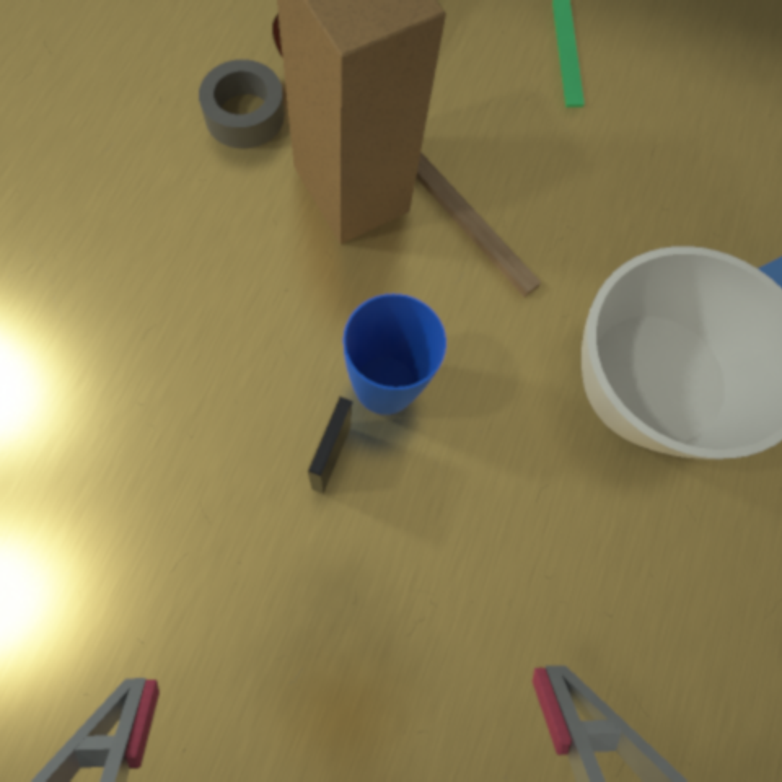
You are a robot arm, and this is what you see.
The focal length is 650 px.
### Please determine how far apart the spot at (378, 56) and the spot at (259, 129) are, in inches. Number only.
5.8

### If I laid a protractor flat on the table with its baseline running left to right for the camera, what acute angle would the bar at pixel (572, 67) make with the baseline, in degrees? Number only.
89

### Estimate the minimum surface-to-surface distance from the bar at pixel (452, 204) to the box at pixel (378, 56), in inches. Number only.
0.5

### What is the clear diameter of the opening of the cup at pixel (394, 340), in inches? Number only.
1.7

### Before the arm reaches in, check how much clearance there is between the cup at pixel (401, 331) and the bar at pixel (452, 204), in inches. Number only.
3.0

